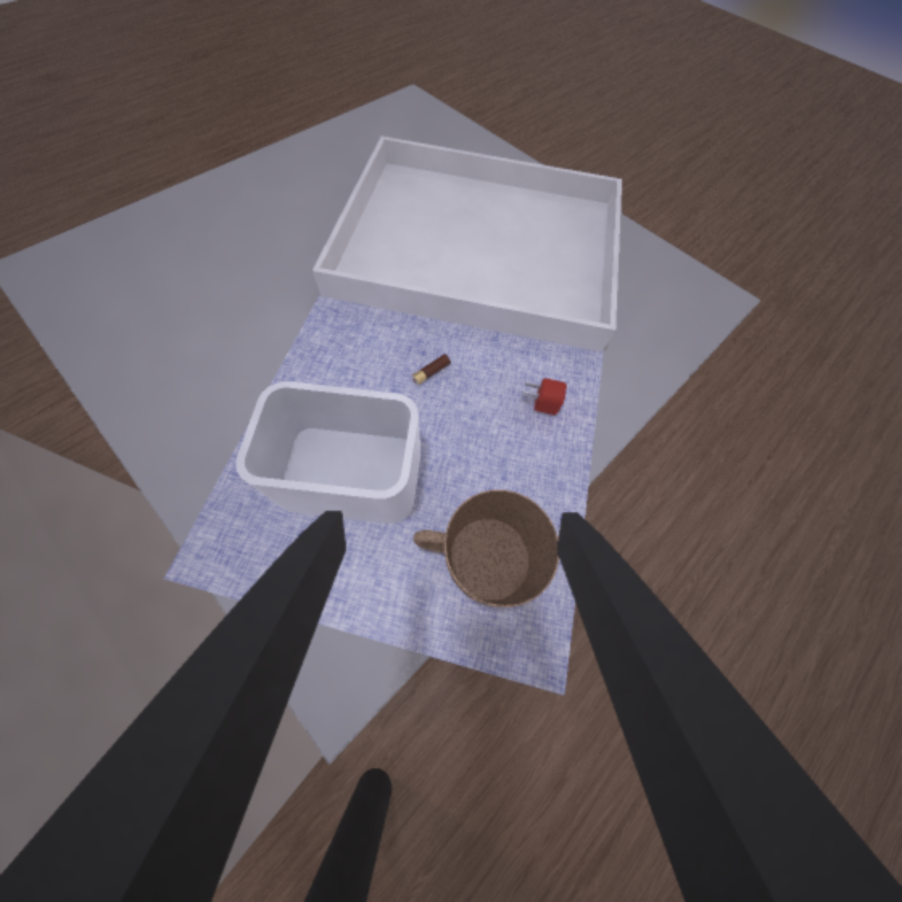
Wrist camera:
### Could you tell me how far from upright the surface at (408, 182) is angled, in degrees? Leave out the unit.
90

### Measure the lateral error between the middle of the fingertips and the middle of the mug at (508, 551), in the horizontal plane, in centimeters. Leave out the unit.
5.5

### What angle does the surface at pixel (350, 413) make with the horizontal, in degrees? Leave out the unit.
90

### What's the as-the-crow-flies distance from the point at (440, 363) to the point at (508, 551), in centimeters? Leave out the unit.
22.7

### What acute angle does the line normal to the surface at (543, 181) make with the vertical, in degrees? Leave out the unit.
90

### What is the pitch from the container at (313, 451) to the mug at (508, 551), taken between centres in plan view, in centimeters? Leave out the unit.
16.9

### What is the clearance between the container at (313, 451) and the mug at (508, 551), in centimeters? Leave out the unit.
2.7

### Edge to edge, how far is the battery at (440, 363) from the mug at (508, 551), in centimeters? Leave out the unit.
16.9

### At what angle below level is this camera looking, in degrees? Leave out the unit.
66

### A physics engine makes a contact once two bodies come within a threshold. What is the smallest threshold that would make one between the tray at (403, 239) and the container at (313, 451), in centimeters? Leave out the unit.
17.3

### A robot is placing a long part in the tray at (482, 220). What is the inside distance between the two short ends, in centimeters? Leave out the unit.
35.8

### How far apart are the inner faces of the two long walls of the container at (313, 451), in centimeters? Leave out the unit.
8.6

